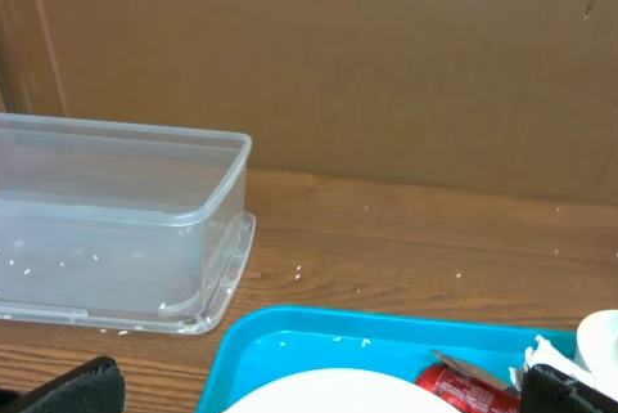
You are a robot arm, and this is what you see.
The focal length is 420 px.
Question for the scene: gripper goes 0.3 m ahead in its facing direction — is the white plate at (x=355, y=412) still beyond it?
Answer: no
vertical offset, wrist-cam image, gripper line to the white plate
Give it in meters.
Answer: The TCP, moving up or down in the tool frame to center on the white plate, needs to go 0.144 m down.
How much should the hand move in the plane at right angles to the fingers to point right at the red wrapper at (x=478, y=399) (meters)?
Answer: Aligning the claw with the red wrapper at (x=478, y=399) in the tool frame takes 0.104 m right and 0.149 m down.
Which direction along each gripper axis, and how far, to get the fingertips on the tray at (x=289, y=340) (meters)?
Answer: The TCP reaches the tray at (x=289, y=340) after a tool-frame translation of 0.026 m left, 0.148 m down and 0.188 m forward.
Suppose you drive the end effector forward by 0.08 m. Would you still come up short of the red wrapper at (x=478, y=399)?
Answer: yes
